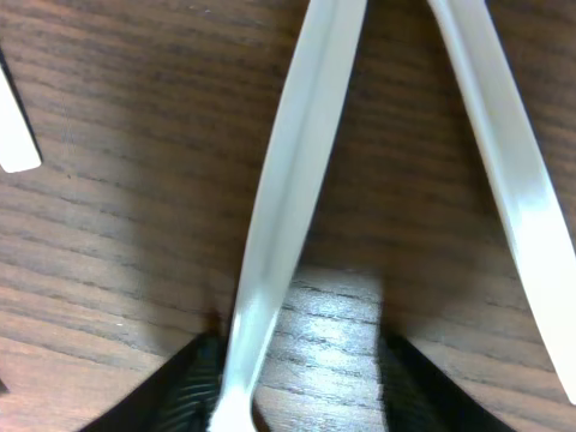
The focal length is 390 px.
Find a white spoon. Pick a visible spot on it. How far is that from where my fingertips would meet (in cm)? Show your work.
Where the fingertips would meet: pixel (290, 354), depth ≈ 9.5 cm
White spoon: pixel (324, 53), depth ≈ 6.9 cm
Forward = object depth − fingertip depth = 6.9 − 9.5 = -2.6 cm
Right of the fingertips ≈ 0.6 cm
Down from the fingertips ≈ -6.3 cm
Straight-line distance = √(forward² + right² + down²) = √((-2.6)² + 0.6² + (-6.3)²) = 6.8 cm
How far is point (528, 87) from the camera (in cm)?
7.2
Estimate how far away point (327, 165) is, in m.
0.078
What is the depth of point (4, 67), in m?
0.072
